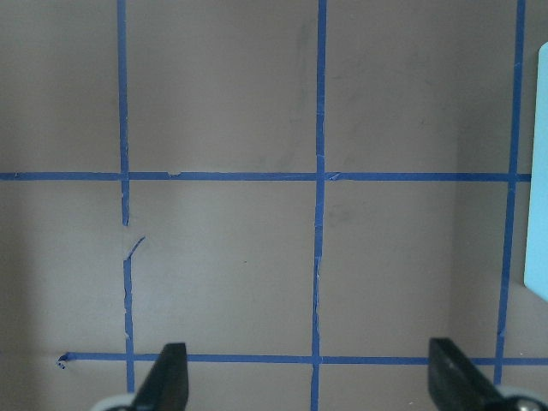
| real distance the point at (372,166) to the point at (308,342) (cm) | 24 |
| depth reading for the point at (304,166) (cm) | 50 |
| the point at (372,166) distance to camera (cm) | 50 |
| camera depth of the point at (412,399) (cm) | 53 |
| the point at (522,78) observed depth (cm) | 48 |
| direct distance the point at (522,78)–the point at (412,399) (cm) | 43 |
